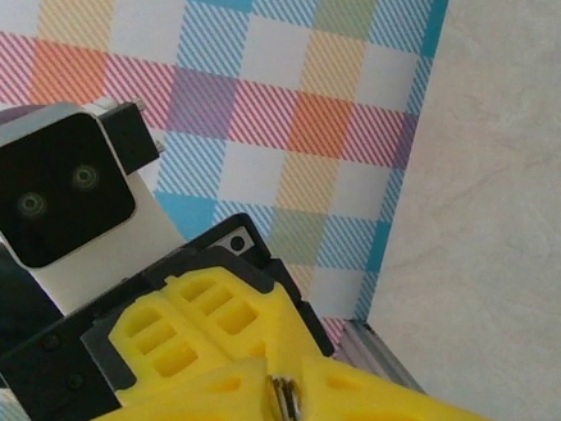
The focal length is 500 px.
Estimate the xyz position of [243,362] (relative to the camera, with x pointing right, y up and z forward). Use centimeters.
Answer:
(-0.6, -2.6, 8.7)

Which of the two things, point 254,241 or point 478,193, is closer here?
point 254,241

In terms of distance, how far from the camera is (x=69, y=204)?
16.2cm

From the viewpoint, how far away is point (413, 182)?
27.43 inches

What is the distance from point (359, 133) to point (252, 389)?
707 mm

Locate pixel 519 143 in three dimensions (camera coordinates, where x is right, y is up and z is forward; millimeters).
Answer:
(243, 68, 511)

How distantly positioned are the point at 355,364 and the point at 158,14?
58.3cm

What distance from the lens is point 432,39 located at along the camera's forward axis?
74.5 centimetres

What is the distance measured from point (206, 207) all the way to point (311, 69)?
250mm

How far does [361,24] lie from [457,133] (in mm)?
223

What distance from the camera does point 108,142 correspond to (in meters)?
0.16

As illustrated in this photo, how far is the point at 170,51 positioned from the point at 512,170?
0.44 metres

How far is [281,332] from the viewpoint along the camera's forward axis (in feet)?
0.40

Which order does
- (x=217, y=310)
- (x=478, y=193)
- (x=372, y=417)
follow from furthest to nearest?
(x=478, y=193), (x=217, y=310), (x=372, y=417)

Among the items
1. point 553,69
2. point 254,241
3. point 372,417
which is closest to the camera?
point 372,417

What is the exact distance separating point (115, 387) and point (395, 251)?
24.87 inches

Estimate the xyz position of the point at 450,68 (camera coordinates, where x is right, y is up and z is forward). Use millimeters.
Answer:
(219, 183, 644)

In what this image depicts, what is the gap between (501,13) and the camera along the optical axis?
560 millimetres

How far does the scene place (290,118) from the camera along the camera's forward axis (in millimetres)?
725

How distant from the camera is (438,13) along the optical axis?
0.74 metres

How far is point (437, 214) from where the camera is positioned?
2.083ft

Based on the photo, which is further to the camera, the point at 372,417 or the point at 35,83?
the point at 35,83

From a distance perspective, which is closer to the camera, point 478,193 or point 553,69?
point 553,69
